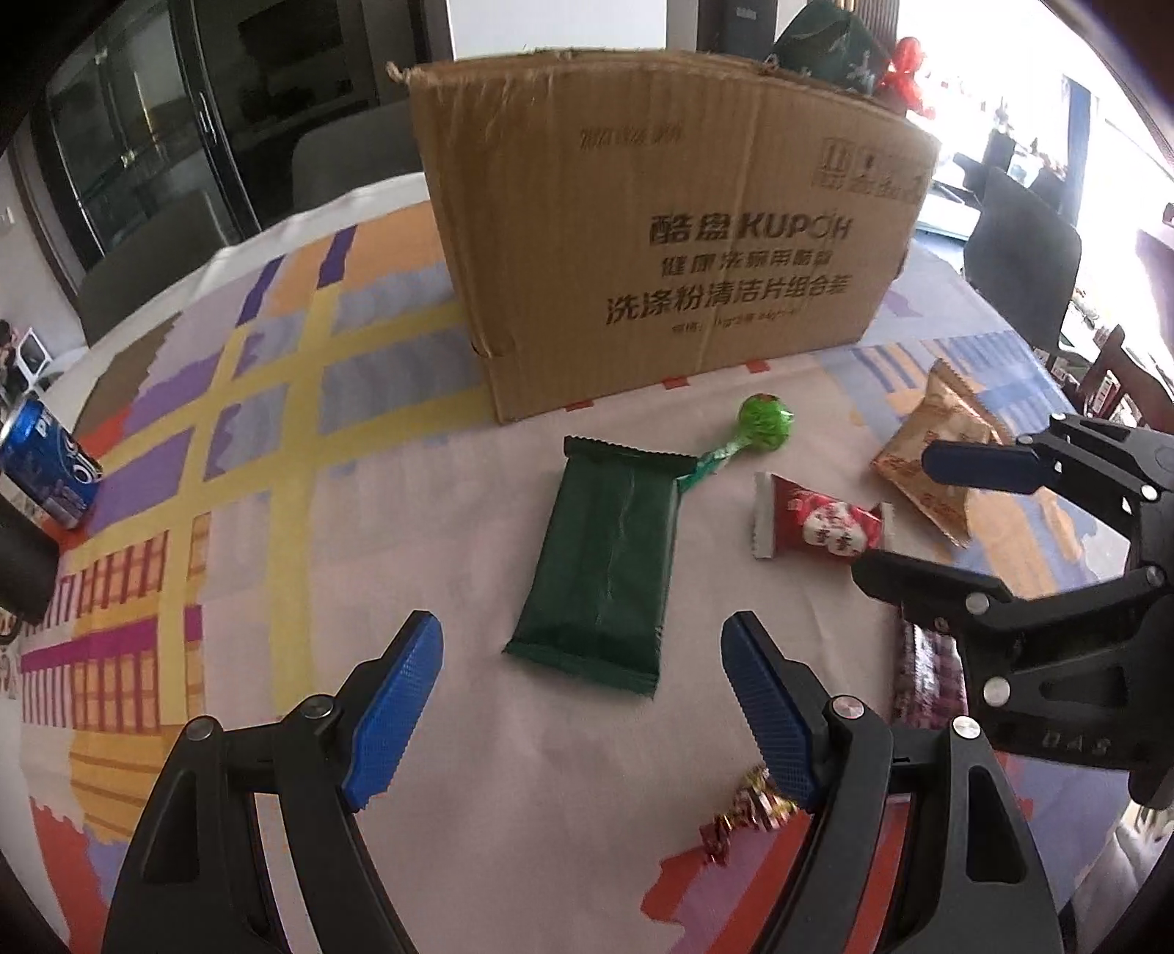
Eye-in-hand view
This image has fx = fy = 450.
With y measured downward from the top of the image, whose center has the higher y number, the dark green snack packet at (593, 614) or the green lollipop?
(A) the green lollipop (B) the dark green snack packet
(B) the dark green snack packet
In an unaltered print of this photo, which half, left or right, should you tell a friend to check for the green lollipop?
(A) left (B) right
(B) right
If this photo were flipped top-to-bottom, on which side would the green lollipop appear, right or left?
(A) right (B) left
(A) right
